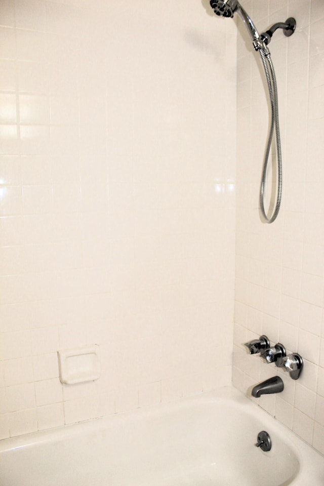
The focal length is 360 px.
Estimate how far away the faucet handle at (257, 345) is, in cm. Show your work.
Edges: (248, 351), (269, 341)
Real size ≈ 10.2 cm
Apparent size = √((269 - 248)² + (351 - 341)²) = 23 px
Depth = focal length × real size / apparent size = 360 × 10.2 / 23 = 159.7 cm
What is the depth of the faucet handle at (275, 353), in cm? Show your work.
Edges: (264, 360), (284, 347)
Real size ≈ 9.8 cm
Apparent size = √((284 - 264)² + (360 - 347)²) = 24 px
Depth = focal length × real size / apparent size = 360 × 9.8 / 24 = 147.0 cm
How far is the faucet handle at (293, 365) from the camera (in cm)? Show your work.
Edges: (293, 353), (293, 380)
Real size ≈ 10.5 cm
Apparent size = 380 - 353 = 27 px
Depth = focal length × real size / apparent size = 360 × 10.5 / 27 = 140.0 cm
